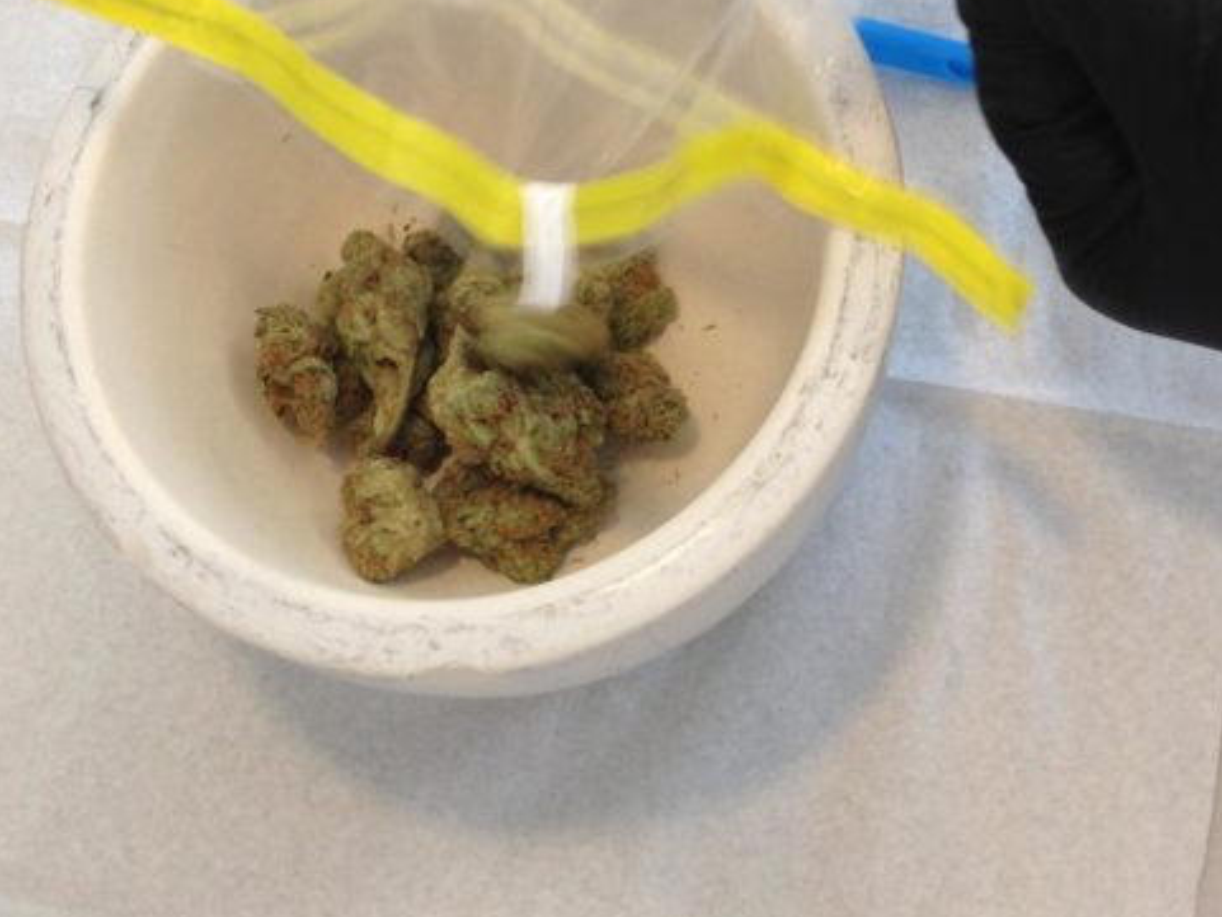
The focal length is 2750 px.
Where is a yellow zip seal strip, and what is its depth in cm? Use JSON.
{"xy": [468, 166], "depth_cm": 37.5}
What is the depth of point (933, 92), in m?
0.47
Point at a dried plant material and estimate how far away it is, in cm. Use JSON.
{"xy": [468, 400], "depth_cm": 40.6}
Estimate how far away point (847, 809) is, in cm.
41.7
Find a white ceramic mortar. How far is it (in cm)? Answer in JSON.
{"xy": [268, 501], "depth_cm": 41.0}
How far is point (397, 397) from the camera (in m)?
0.42
